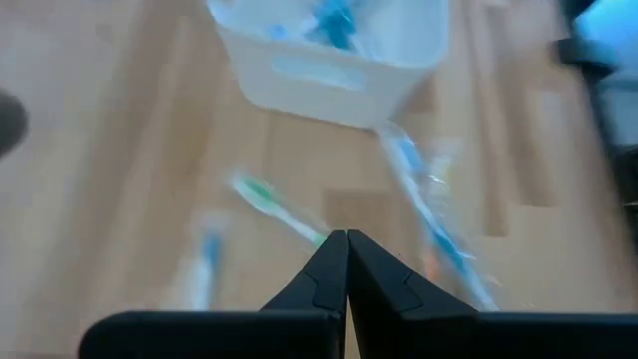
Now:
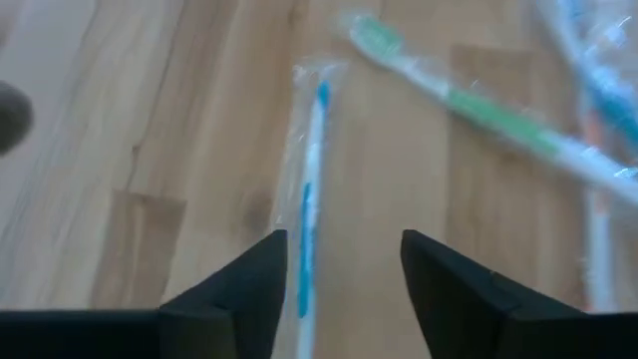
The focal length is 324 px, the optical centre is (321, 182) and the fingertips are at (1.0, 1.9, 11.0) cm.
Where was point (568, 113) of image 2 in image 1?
[414, 249]
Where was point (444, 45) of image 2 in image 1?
[318, 190]
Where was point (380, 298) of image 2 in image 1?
out of view
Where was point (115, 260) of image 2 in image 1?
out of view
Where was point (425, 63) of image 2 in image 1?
[297, 215]
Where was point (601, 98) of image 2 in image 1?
[438, 236]
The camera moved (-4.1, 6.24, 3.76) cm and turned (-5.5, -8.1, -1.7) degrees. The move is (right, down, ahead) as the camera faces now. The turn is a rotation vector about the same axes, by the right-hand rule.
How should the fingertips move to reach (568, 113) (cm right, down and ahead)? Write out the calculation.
In image 1: (414, 249)
Lens distortion: small
Corrected for the turn = (414, 249) rotated by (5.5, 8.1, 1.7) degrees = (462, 223)
Disparity in y = 223 - 113 = 110 px
Pixels from centre = 223 - 182 = 41 px
Depth = (focal length · move down - pixels from centre · move ahead) / disparity = (324 · 6.24 - 41 · 3.76) / 110 = (2021.76 - 154.16) / 110 = 1867.6 / 110 = 17.0 cm
Right of the camera ≈ 13.2 cm
Down from the camera ≈ -3.7 cm
From the fingertips = (right, down, depth) - fingertips = (13.2, -3.7, 17.0) - (1.0, 1.9, 11.0) = (12.2, -5.6, 6.0) cm
Would the fingertips close on that exact spot? no
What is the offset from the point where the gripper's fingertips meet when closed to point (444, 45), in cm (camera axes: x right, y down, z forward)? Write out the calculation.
In image 1: (318, 190)
Lens distortion: small
Corrected for the turn = (318, 190) rotated by (5.5, 8.1, 1.7) degrees = (364, 159)
Disparity in y = 159 - 45 = 114 px
Pixels from centre = 159 - 182 = -23 px
Depth = (focal length · move down - pixels from centre · move ahead) / disparity = (324 · 6.24 - (-23) · 3.76) / 114 = (2021.76 - (-86.48)) / 114 = 2108.24 / 114 = 18.5 cm
Right of the camera = (x - centre x) · depth / focal length = (444 - 321) · 18.5 / 324 = 7.0 cm
Down from the camera = (y - centre y) · depth / focal length = (45 - 182) · 18.5 / 324 = -7.8 cm
From the fingertips = (right, down, depth) - fingertips = (7.0, -7.8, 18.5) - (1.0, 1.9, 11.0) = (6.0, -9.7, 7.5) cm
Would the fingertips close on that exact spot? no
